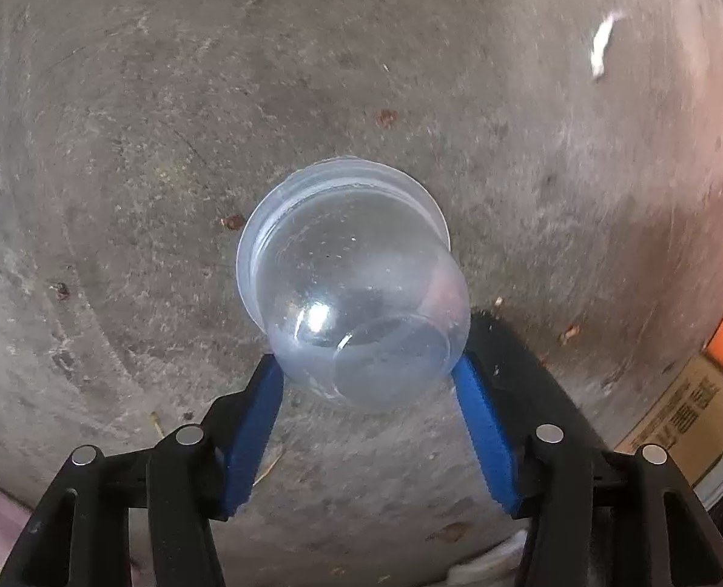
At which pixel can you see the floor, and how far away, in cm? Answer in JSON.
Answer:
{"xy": [179, 84], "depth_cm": 8.6}

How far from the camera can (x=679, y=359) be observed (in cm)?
22.7

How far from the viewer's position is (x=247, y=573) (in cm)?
25.3

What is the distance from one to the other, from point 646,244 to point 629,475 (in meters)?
0.140

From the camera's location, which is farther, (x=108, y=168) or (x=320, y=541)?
(x=320, y=541)

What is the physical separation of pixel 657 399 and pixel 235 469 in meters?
0.349

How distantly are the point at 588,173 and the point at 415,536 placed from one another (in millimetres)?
287

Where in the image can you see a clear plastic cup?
[355, 285]

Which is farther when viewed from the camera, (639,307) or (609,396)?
(609,396)

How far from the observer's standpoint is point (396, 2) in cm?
8.4

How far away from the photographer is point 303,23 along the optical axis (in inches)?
3.32

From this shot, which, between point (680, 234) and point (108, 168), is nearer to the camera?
point (108, 168)

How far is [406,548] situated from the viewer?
27.0 centimetres

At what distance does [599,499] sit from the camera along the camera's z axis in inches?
2.30

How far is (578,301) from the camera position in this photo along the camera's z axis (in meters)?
0.155

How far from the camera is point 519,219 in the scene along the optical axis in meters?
0.127

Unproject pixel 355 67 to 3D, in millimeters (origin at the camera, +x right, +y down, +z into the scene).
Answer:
(-2, -65, 93)

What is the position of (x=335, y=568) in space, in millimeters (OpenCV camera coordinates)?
(-25, 249, 269)

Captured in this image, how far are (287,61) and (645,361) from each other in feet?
0.903
